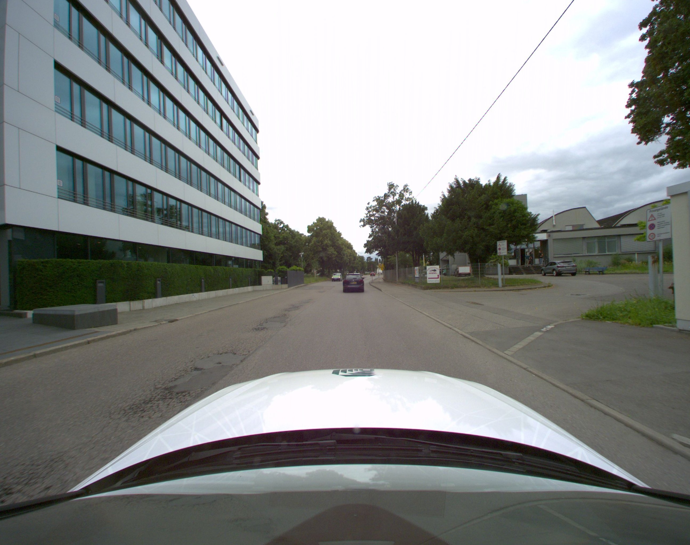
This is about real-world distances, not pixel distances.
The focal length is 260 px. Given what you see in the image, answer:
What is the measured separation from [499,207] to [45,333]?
22.9 meters

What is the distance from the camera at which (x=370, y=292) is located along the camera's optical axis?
2221 cm

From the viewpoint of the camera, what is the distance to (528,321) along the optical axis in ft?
22.8

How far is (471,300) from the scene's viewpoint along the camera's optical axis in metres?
12.4

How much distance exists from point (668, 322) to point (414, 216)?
985 inches

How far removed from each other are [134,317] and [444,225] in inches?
772

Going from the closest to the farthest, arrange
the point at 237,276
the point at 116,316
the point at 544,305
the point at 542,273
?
the point at 116,316 → the point at 544,305 → the point at 237,276 → the point at 542,273

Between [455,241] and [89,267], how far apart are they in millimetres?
20548

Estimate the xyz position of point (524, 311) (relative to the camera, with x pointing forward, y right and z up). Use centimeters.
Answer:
(877, 593, -136)

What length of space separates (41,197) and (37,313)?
17.0ft

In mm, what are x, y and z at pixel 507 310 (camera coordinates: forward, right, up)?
(9021, 5501, -1372)

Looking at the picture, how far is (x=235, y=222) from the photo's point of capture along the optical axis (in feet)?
89.9

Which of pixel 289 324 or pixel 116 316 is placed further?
pixel 116 316

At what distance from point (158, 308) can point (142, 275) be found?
1.86 m

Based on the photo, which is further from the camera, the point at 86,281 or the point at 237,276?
the point at 237,276

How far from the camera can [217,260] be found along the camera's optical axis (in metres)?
64.6

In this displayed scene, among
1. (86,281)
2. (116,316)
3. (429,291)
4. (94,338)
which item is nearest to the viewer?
(94,338)

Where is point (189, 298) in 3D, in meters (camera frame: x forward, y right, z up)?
(15.77, -9.81, -1.67)

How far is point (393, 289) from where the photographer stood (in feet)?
73.6

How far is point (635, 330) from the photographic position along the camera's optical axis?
5.32 m

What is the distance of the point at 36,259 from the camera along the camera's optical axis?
1010cm

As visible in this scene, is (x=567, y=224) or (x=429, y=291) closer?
(x=429, y=291)

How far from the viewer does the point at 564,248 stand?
33.3 metres
